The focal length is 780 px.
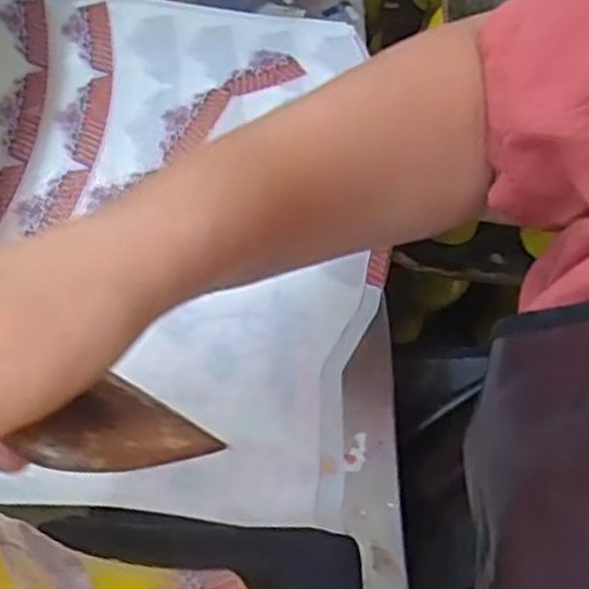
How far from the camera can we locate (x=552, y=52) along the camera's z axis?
11.98 inches

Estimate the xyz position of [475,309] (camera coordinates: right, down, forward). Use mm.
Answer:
(225, 17, 1032)

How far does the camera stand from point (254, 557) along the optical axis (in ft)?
1.08

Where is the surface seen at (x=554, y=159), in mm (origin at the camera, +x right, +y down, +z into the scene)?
(100, -54, 320)

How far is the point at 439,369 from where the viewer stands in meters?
0.54

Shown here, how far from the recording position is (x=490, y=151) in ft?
1.11

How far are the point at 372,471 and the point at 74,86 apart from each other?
0.32 meters

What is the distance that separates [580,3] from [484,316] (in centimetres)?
75.8

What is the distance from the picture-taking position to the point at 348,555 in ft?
1.12

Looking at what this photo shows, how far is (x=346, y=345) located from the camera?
445 millimetres

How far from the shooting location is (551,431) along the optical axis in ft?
0.89

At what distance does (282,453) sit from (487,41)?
0.22m

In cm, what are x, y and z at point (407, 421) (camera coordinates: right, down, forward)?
(6.9, 7.9, 51.0)

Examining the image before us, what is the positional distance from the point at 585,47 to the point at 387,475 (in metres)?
0.23

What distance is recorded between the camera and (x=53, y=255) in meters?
0.23

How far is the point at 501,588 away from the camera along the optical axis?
0.28 m
